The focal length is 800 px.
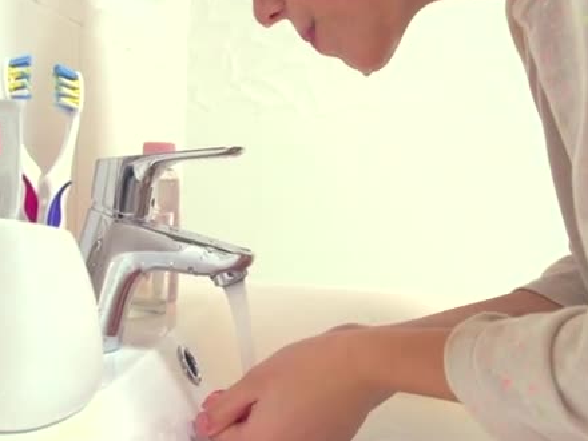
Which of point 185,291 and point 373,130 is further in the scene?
point 373,130

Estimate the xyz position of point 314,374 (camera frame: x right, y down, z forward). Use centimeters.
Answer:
(1, 9, 45)

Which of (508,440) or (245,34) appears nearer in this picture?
(508,440)

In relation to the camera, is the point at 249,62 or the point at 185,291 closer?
the point at 185,291

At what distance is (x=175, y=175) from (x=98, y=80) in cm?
11

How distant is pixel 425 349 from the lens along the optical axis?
0.42 meters

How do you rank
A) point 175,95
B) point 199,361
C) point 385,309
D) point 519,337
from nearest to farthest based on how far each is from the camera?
point 519,337, point 199,361, point 385,309, point 175,95

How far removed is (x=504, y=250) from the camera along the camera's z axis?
113 cm

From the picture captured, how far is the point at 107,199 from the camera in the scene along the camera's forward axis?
1.65 ft

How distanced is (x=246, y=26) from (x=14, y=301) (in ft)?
2.64

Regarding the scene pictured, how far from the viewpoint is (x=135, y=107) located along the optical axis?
70cm

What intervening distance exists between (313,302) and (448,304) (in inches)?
5.0

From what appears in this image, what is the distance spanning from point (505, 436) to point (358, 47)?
0.27m

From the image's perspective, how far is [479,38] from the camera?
1.09 metres

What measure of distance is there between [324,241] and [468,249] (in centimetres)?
20

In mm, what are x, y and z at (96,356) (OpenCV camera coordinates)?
(-104, 71, 414)

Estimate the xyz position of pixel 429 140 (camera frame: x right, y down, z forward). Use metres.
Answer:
(0.19, -0.11, 1.11)

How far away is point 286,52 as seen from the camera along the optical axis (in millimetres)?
1102

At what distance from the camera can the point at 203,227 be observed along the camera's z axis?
1.13 meters

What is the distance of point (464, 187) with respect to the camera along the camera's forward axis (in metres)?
1.11

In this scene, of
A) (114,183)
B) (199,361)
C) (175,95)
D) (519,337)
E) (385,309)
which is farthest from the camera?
(175,95)

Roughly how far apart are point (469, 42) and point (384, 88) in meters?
0.13

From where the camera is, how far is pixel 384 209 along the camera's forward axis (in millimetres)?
1118
